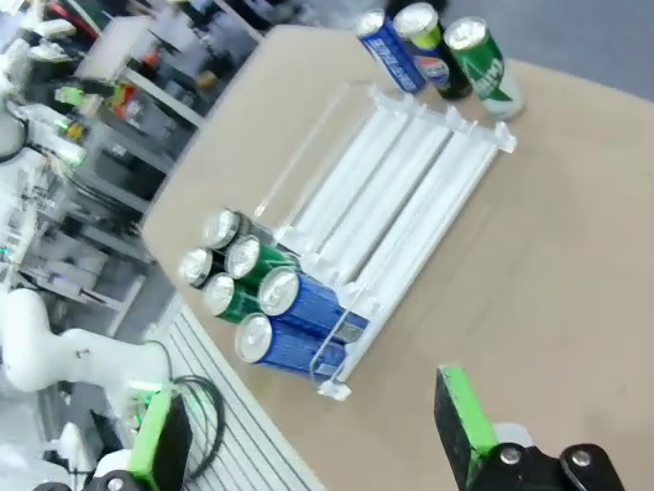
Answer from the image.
Range to point (417, 106)?
[A] 85 in
[B] 45 in
[C] 24 in
[D] 12 in
C
Range to point (115, 171)?
[A] 107 in
[B] 370 in
[C] 688 in
[D] 199 in
A
Range to point (108, 299)?
[A] 104 in
[B] 164 in
A
Range to point (450, 147)?
[A] 22 in
[B] 42 in
A
Range to point (176, 317)?
[A] 41 in
[B] 65 in
A
